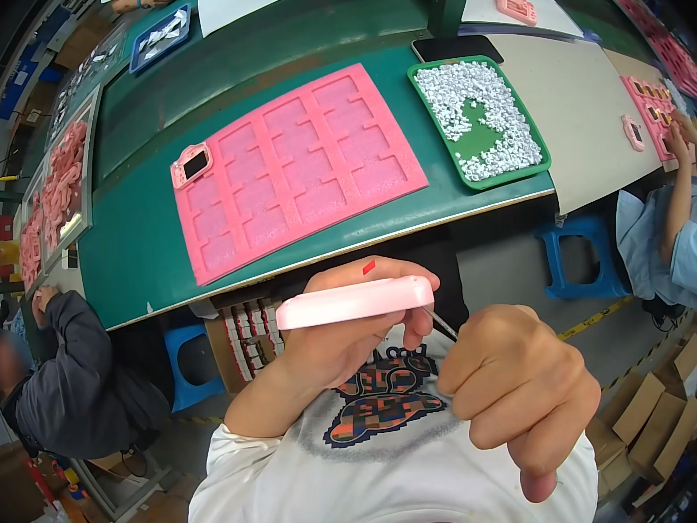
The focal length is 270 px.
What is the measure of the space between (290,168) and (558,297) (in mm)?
1212

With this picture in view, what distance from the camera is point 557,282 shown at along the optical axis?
906mm

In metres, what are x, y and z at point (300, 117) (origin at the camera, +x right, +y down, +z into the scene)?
(-0.070, -0.215, 0.365)

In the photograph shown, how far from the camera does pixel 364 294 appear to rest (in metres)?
0.131

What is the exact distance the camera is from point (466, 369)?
0.119m

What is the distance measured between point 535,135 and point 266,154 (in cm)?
41.1

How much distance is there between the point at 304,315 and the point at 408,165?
0.284 meters

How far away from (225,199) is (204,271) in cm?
11.7

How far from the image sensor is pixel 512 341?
0.341 ft

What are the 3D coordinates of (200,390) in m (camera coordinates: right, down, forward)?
(-0.584, 0.511, 0.883)

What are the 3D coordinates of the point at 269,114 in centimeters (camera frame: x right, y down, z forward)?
(-12.2, -23.2, 37.4)

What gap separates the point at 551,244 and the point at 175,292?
1252 millimetres

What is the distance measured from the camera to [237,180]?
0.379 meters

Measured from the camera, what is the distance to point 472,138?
0.339 meters

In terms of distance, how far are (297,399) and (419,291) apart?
0.583 ft

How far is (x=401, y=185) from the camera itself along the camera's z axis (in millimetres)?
349

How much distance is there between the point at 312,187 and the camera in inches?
14.36

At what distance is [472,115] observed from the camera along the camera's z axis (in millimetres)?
339
